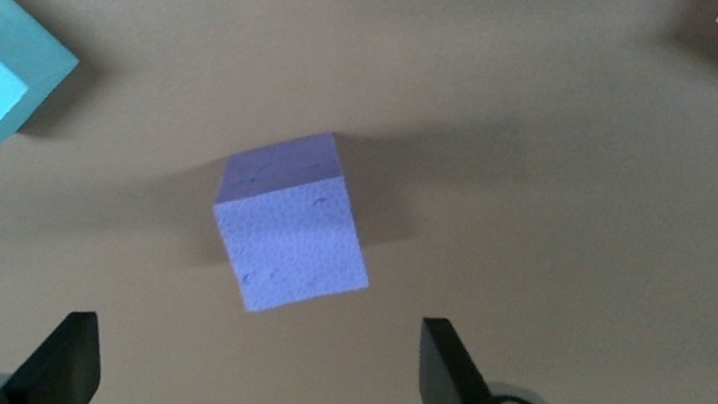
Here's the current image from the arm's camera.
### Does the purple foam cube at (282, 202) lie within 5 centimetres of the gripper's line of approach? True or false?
True

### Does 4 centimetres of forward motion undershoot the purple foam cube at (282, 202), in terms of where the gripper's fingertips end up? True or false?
True

